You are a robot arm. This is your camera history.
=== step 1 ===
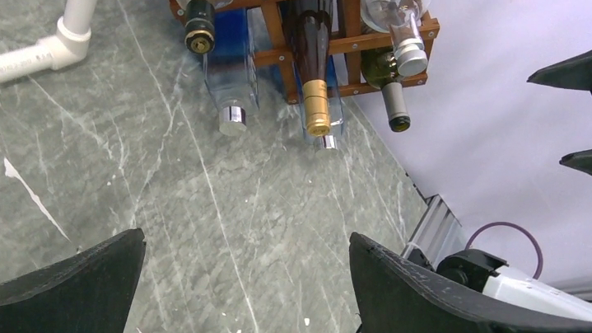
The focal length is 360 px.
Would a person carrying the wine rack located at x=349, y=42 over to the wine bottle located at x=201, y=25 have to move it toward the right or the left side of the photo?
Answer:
left
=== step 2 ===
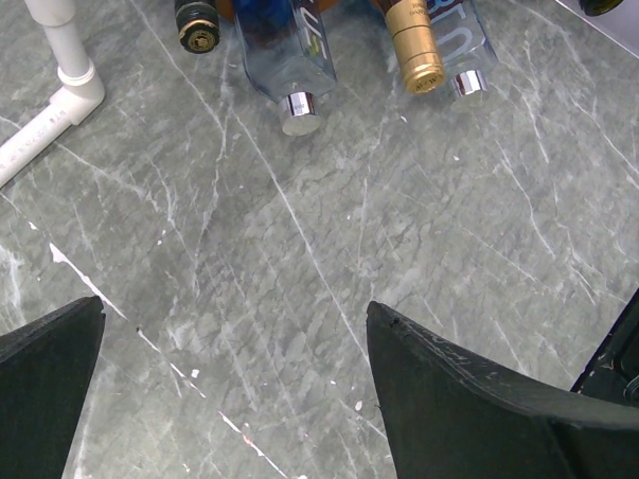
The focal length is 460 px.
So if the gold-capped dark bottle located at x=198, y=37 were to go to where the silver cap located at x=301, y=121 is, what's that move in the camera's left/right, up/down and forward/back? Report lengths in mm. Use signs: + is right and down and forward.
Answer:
[+78, +36, +72]
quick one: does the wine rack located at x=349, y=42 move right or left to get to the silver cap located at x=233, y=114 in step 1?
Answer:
left
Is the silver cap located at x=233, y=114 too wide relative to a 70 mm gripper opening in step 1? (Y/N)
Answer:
N
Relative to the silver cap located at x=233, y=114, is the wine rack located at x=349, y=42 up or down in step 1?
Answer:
up
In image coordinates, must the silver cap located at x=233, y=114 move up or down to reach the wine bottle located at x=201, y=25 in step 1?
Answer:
up
